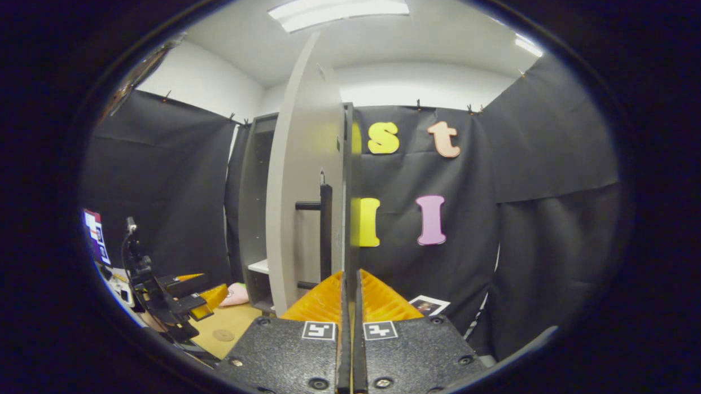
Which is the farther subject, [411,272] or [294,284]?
[411,272]

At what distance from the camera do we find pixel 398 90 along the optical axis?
42.52 inches

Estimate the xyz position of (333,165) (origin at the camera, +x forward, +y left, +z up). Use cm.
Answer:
(39.7, 3.8, 8.0)

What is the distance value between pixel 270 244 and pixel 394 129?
109.8 cm

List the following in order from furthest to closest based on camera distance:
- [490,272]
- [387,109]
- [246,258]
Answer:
[387,109] → [490,272] → [246,258]

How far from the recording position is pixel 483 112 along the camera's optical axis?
78.6 centimetres

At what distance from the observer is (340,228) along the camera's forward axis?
0.511 m

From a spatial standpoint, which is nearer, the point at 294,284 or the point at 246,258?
the point at 294,284

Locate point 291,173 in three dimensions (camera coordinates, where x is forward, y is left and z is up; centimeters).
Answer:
(16.8, 5.7, 2.7)

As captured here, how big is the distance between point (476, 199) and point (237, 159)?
46.53 inches

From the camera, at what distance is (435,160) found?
93.1 centimetres

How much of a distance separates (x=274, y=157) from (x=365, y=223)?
0.851m

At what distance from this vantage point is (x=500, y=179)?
71.7cm

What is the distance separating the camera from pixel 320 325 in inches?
2.36

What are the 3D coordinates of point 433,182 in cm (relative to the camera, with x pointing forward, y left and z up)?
(91.7, -45.9, 9.2)

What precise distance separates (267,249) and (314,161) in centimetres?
15.4

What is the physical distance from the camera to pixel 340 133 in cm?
49.3

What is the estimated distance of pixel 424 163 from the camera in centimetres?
95.1

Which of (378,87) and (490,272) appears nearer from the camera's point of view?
(490,272)

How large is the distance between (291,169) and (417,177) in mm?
901

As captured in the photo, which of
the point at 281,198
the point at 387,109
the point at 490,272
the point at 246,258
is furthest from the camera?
the point at 387,109

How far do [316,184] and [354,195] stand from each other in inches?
13.09

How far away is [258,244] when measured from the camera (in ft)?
1.800
